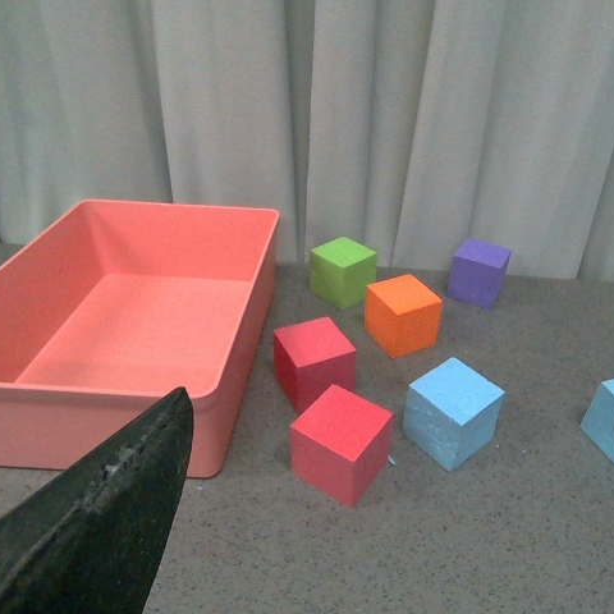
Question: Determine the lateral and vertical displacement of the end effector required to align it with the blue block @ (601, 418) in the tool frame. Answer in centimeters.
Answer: 21.1 centimeters right, 24.2 centimeters down

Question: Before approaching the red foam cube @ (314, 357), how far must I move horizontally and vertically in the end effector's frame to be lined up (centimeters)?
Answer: 4.6 centimeters left, 19.5 centimeters down

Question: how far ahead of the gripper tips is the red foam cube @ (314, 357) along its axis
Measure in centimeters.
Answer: 29.8 centimeters

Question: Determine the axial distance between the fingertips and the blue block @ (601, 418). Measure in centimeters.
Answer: 26.8 centimeters

